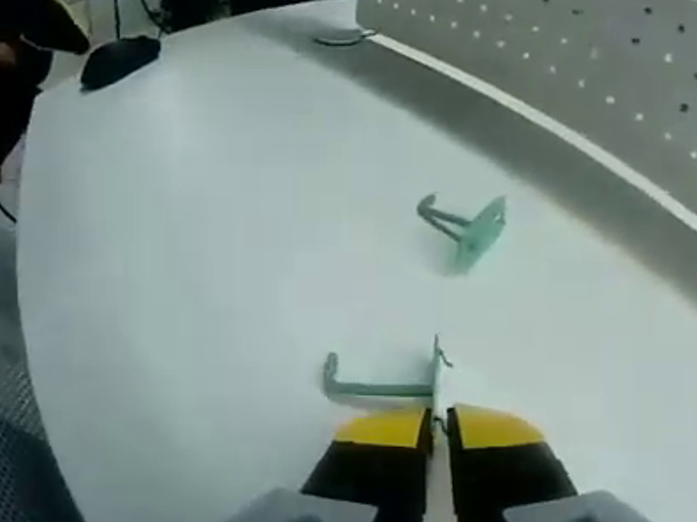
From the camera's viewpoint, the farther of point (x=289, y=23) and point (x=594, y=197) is point (x=289, y=23).
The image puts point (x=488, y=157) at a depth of 224 millimeters.
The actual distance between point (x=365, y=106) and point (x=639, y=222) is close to 214 millimeters.
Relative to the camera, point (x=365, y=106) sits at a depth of 259 millimeters.
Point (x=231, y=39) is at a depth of 361 millimeters.
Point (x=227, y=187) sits 199 millimeters from the camera.
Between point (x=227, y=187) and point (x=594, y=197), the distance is 228 millimeters.
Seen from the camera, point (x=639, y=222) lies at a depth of 190 millimeters.
